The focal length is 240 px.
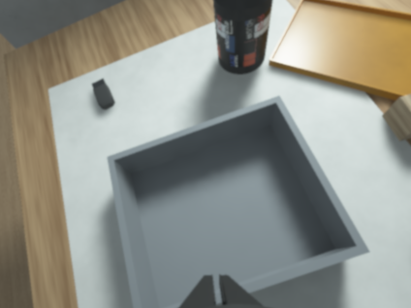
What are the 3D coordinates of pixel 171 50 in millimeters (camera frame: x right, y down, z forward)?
(-54, -161, 389)

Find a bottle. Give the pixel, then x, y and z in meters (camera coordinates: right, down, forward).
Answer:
(243, 7), at (0.039, -0.153, 0.266)

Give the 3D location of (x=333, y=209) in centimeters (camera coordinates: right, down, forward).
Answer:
(11.4, 5.0, 22.1)

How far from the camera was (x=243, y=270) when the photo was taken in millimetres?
245

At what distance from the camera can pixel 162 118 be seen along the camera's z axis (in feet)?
1.110

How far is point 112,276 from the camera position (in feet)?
0.850

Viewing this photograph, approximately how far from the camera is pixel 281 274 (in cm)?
20.0

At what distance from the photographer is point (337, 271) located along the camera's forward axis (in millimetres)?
239

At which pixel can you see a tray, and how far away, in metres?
(226, 209), 0.273 metres

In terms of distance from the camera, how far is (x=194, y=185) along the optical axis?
289mm

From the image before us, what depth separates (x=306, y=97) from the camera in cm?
32.5

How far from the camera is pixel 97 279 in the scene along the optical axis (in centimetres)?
26.0

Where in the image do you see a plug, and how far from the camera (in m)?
(103, 94), 0.352 m
